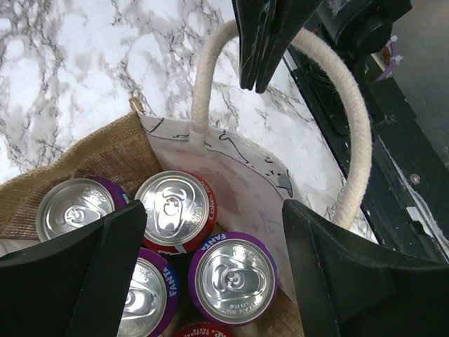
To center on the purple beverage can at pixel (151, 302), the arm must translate left.
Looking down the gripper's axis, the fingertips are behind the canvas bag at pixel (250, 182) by 5.1 cm.
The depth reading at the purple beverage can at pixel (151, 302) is 17.9 cm.
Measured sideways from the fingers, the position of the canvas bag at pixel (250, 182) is 2.6 cm right.
